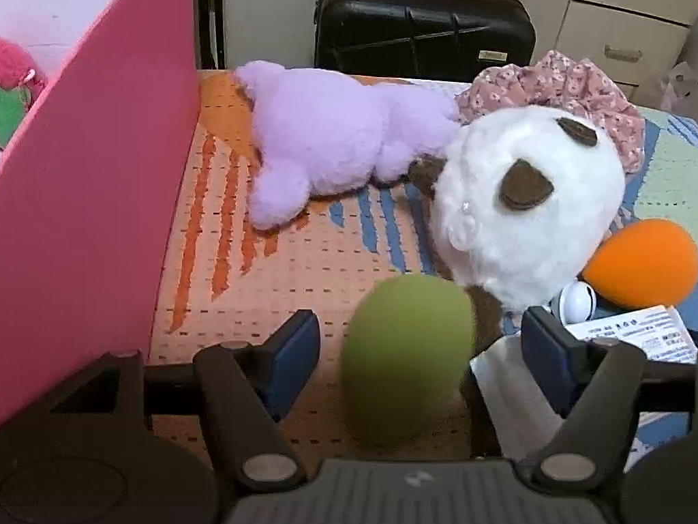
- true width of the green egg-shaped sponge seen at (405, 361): 3.7 cm
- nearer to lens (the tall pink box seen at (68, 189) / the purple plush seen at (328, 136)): the tall pink box
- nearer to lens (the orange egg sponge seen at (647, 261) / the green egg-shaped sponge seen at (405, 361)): the green egg-shaped sponge
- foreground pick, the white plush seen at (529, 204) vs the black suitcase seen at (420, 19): the white plush
